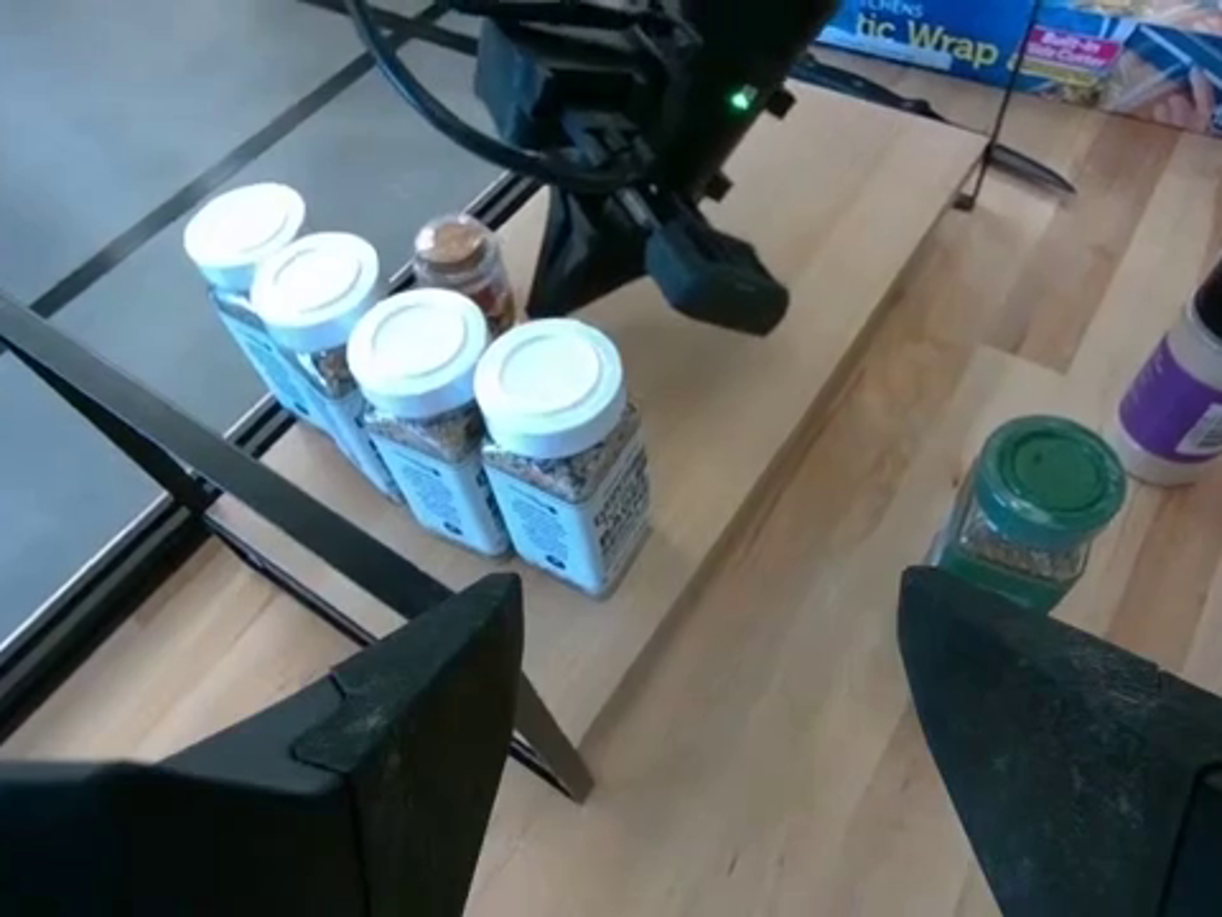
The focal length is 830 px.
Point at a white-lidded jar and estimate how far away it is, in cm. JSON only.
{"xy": [566, 467], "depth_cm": 24.8}
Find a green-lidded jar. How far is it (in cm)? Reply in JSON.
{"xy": [1042, 487], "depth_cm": 26.0}
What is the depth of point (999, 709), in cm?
8.1
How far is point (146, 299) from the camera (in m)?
1.713
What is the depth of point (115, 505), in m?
1.423
